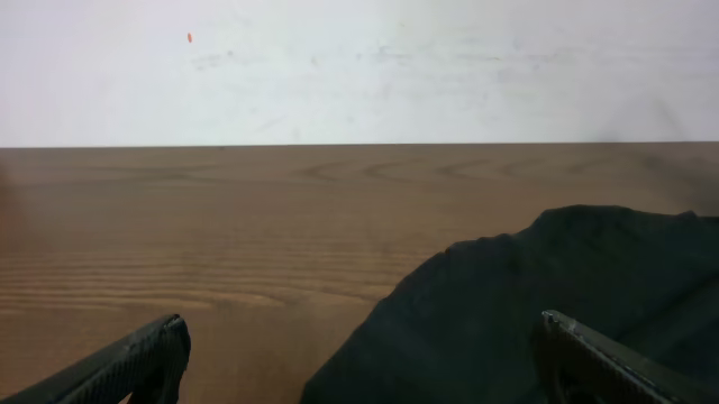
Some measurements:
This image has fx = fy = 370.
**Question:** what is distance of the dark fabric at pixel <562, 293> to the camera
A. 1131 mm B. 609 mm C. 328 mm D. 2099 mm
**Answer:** C

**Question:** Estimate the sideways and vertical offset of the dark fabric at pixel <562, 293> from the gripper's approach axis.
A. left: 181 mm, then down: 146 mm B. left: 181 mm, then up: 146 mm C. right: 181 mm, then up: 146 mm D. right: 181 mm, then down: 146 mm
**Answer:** D

